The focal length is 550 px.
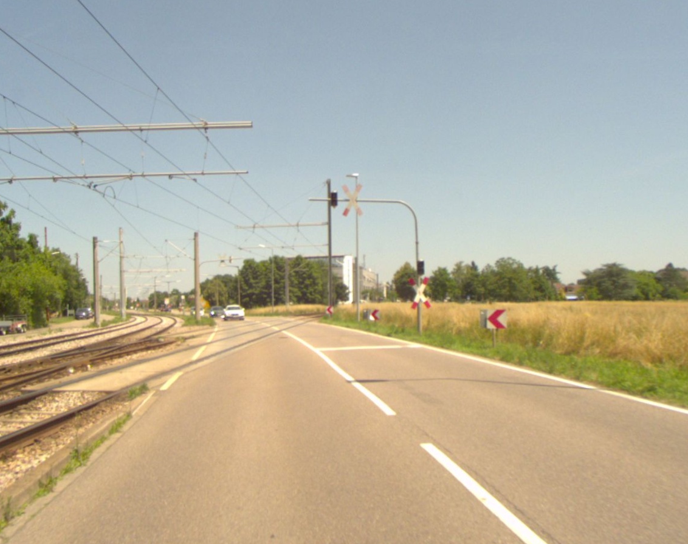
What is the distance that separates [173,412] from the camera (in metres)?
8.11

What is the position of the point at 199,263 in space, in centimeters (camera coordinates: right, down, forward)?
(-1227, -70, 4500)

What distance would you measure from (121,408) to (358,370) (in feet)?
18.3

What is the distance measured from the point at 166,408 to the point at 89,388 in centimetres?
287

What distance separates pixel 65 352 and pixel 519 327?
1570cm

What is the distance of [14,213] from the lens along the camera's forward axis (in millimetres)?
39811

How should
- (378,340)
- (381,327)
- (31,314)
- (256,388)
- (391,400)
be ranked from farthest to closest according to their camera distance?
(31,314) > (381,327) > (378,340) > (256,388) > (391,400)

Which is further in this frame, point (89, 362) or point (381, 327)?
point (381, 327)

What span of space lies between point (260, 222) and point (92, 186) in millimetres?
25649

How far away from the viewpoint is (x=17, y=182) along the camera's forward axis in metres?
17.6

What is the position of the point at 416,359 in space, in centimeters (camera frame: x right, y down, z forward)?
(175, 226, 1433)

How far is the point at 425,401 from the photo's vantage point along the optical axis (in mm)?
8584

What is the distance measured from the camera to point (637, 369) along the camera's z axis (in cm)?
1102

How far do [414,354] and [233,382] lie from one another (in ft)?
20.6

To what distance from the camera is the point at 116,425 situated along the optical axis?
22.3ft

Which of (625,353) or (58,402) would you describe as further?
(625,353)

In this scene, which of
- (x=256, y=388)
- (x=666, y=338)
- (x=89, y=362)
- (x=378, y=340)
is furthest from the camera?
(x=378, y=340)

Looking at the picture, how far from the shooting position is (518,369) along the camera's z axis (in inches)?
479

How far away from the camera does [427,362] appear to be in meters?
13.7

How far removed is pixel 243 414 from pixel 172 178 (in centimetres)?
1201

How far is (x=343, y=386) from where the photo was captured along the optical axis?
10321mm

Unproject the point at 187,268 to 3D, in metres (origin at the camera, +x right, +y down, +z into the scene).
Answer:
(-19.55, -0.37, 66.17)

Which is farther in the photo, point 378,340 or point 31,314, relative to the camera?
point 31,314
